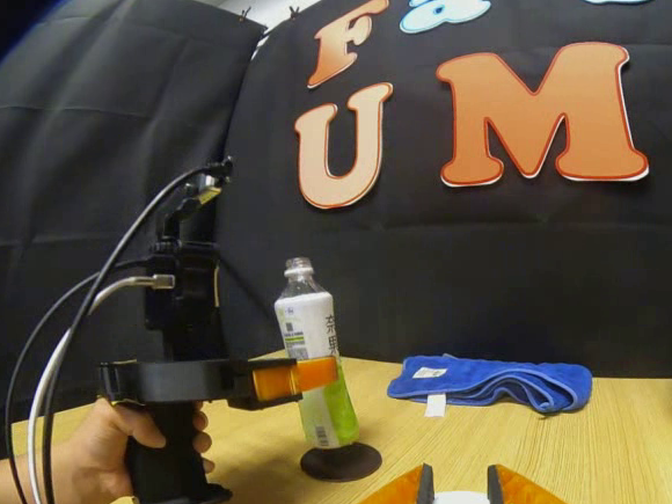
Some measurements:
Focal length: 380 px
| measured distance the coaster near (342, 460) to the point at (530, 367) (cm) | 30.8 |
| the point at (356, 268) distance from the point at (549, 250) (cm) | 40.5 |
| depth at the point at (469, 74) (cm) | 62.7 |
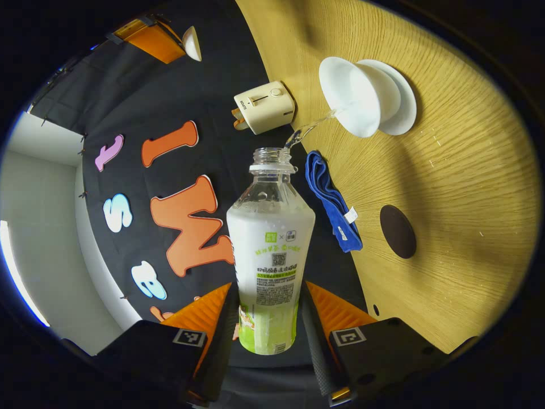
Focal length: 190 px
| measured distance the white teacup near (352, 102) to the point at (152, 255) (cm) | 90.1 |
| the dark round coaster near (398, 231) distance from the point at (341, 256) (cm) | 41.9 |
| depth at the point at (213, 297) (cm) | 11.0 |
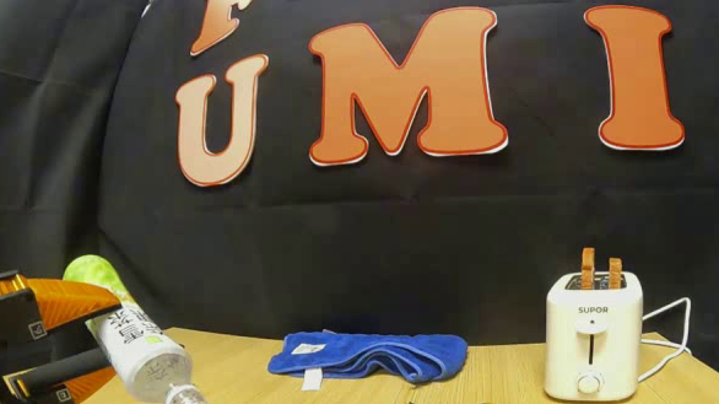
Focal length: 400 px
| measured distance the point at (303, 167) to the cream toaster near (593, 353) (cm) | 60.3 |
| the folded blue cloth near (368, 355) distance from the point at (465, 259) (cm) | 23.9 |
| depth at the point at (438, 9) (cm) | 65.4 |
